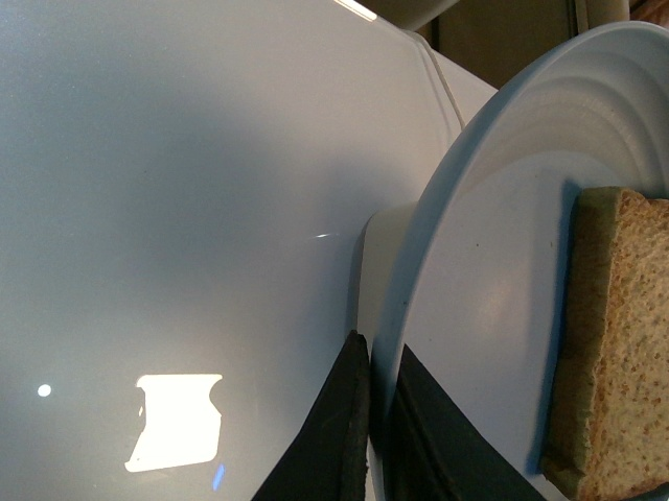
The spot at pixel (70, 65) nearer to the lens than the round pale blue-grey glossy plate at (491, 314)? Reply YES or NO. NO
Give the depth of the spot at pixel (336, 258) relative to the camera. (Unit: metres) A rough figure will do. 0.45 metres
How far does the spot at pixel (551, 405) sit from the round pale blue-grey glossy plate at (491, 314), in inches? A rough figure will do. 2 inches
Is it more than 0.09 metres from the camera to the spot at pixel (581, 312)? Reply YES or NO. YES
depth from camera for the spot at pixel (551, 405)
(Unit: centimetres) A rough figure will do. 16 centimetres
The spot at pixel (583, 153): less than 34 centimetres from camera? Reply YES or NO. YES
